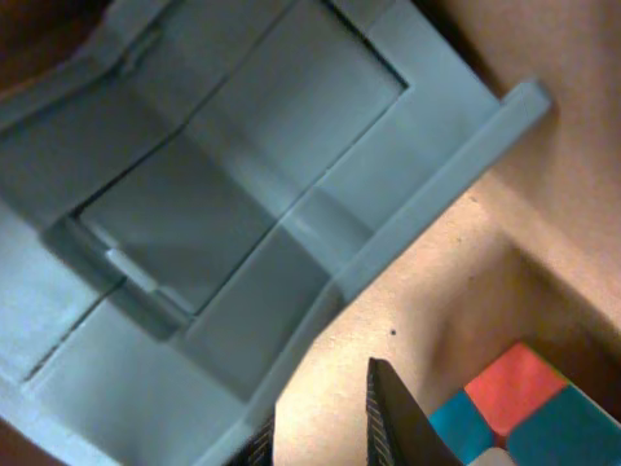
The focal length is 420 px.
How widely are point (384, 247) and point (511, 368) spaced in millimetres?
95

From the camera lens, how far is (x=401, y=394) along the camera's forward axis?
7.6cm

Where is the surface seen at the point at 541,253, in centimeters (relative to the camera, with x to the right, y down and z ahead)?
(6.4, 0.6, 11.5)

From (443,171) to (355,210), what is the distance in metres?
0.014

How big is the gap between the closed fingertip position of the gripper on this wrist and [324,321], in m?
0.034

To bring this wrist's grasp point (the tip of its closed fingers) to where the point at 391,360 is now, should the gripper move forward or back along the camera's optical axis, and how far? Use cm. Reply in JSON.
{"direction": "forward", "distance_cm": 4.1}

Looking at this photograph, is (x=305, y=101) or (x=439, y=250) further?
(x=439, y=250)

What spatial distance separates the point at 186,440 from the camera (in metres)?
0.059

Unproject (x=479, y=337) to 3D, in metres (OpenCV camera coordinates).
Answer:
(0.055, 0.034, 0.136)

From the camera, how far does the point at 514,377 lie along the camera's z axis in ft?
0.429

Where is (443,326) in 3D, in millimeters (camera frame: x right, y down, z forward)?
(43, 30, 135)

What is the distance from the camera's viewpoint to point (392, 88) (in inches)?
2.44

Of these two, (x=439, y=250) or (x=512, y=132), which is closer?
(x=512, y=132)

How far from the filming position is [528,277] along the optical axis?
134 millimetres

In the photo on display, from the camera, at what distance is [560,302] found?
0.136m

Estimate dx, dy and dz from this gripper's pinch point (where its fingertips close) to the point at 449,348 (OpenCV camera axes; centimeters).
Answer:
(4.6, 0.3, 4.2)

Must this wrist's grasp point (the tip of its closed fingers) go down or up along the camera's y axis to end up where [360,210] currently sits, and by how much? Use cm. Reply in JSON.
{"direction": "up", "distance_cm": 3.8}

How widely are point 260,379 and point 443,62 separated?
0.054m

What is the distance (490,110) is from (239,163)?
0.128 feet

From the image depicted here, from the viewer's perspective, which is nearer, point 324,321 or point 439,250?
point 324,321

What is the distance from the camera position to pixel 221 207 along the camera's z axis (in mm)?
65

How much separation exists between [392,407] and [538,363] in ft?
0.268

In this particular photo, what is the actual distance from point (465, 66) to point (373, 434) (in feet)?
0.226

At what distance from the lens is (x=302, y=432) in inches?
5.50

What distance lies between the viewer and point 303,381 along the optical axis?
0.135 meters
